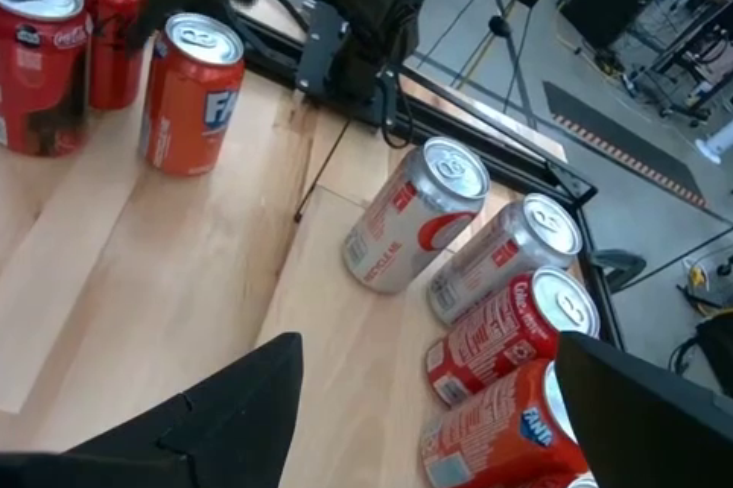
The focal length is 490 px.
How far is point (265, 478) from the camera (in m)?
0.084
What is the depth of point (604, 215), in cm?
260.0
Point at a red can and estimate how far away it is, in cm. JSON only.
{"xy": [198, 49], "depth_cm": 34.6}
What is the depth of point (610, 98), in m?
3.716
